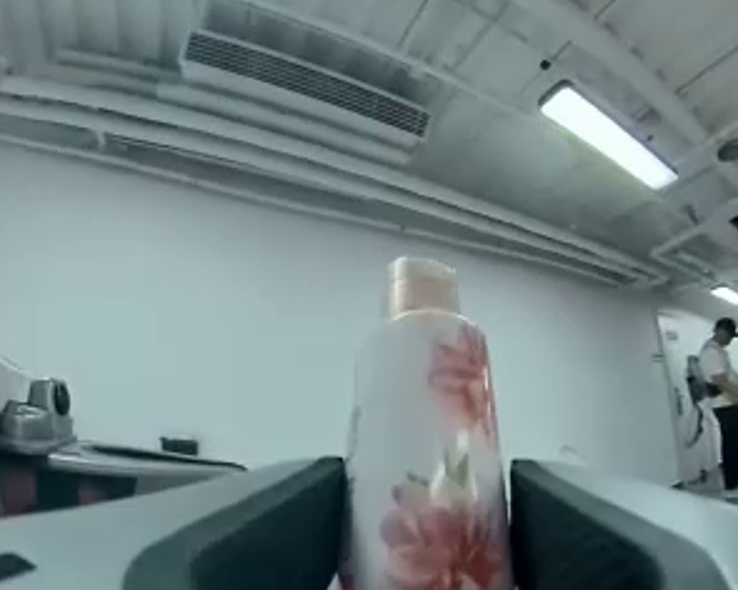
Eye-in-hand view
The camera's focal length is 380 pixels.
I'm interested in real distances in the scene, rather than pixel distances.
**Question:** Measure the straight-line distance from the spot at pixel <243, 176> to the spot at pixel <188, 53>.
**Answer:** 2.8 feet.

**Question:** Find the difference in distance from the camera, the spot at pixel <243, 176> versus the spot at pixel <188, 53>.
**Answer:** 2.6 feet.

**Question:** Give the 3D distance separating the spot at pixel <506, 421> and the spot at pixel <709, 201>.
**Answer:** 8.9 feet.

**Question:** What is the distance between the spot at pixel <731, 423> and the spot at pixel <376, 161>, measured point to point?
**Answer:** 12.2 feet.

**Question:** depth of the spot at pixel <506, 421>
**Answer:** 8.1 feet.

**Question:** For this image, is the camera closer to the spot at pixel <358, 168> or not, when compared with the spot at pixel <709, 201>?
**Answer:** Yes.

